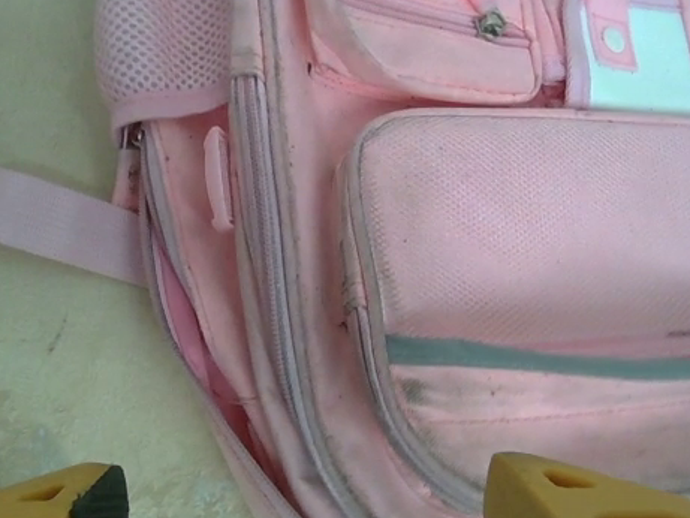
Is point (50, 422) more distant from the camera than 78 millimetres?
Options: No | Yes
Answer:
Yes
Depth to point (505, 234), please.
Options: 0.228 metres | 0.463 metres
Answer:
0.228 metres
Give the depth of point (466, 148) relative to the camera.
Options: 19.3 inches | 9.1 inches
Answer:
9.1 inches
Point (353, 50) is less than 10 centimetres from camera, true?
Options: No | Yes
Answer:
No
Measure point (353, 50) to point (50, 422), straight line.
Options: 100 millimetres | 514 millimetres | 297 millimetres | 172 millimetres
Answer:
172 millimetres
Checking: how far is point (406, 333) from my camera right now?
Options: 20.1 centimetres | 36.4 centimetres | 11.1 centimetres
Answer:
20.1 centimetres
